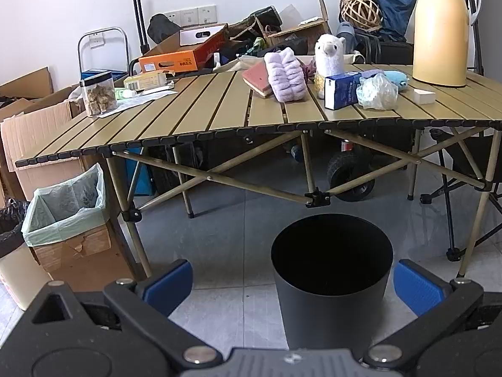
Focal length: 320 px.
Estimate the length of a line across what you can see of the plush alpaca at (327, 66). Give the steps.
True size ≈ 4.9 cm
Edge pixels: (315, 66), (343, 66)
Size in pixels = 343 - 315 = 28 px
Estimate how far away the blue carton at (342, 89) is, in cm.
52.7
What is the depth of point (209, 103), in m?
0.610
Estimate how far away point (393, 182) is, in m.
1.272
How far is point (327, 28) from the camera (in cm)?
106.8
